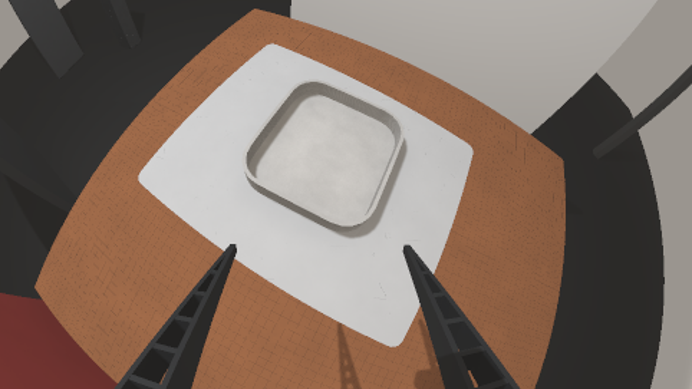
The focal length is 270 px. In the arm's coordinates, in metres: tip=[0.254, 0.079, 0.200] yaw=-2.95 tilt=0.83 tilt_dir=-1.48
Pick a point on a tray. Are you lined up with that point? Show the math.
Tray: pixel (325, 154)
Going straight down, the gripper lands at: (304, 276)
Error right in the picture ≈ 0.027 m
Error up in the picture ≈ 0.180 m
Picture right, in the arm's axes = (cos(yaw), sin(yaw)) = (cos(-2.95), sin(-2.95)) = (-0.982, -0.190)
Picture up, in the arm's axes = (-sin(yaw), cos(yaw)) = (0.190, -0.982)
Move = error right · picture right + error up · picture up = 0.027 · (-0.982, -0.190) + 0.180 · (0.190, -0.982) = (0.008, -0.182) m
Target = tip + move = (0.254, 0.079) + (0.008, -0.182) = (0.262, -0.103) m
Distance to move = √(0.008² + (-0.182)²) = 0.182 m
Lined up (within 0.02 m)? 0.182 ≥ 0.02, so no
